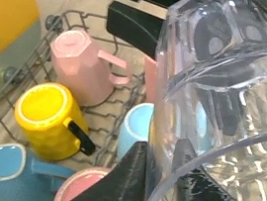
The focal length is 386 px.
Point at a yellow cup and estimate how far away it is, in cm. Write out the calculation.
Location: (50, 118)
Edges: (32, 87), (71, 157)
Size in the image = √((71 − 32)² + (157 − 87)²) = 80 px
True size ≈ 11.8 cm
Depth = focal length × true size ÷ size in the image = 386 × 11.8 ÷ 80 = 56.9 cm
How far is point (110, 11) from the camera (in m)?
0.25
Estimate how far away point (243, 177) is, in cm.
16.1
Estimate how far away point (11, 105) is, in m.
0.58
